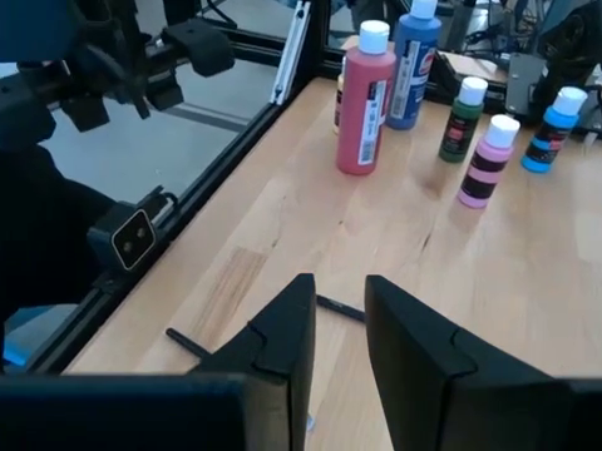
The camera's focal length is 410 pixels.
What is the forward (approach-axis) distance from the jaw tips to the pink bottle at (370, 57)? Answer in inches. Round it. 13 in
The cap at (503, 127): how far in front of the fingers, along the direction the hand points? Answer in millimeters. 297 mm
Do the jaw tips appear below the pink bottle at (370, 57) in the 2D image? yes
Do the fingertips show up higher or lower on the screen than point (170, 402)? higher
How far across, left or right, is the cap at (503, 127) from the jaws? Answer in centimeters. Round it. 18 cm right
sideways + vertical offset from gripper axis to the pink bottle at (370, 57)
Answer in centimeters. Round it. 5 cm right, 7 cm up
